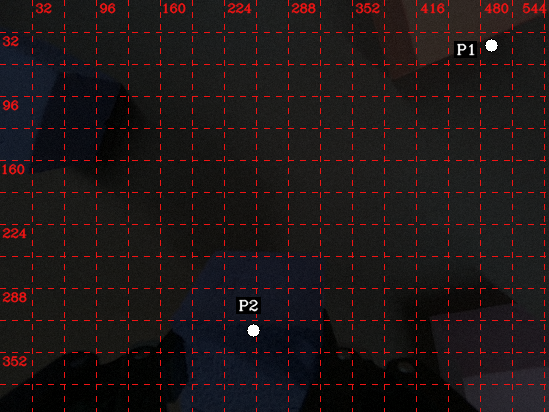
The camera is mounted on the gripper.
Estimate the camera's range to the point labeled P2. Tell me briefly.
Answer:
That's 124 millimeters.
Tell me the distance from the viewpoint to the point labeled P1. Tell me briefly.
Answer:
The depth is 188 millimeters.
